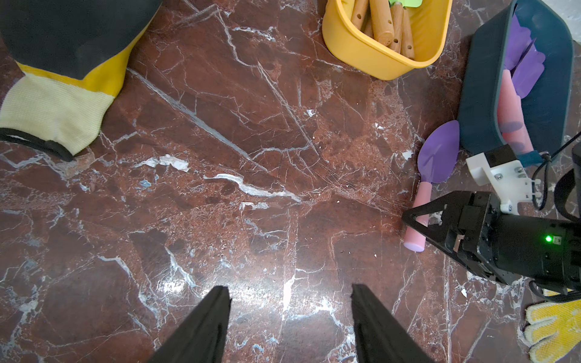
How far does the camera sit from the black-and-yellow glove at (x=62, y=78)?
8.0 inches
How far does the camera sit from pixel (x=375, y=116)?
12.3 inches
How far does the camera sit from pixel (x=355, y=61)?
11.1 inches
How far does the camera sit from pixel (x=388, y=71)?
11.1 inches
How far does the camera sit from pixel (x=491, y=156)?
9.9 inches
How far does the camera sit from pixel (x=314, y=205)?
11.1 inches
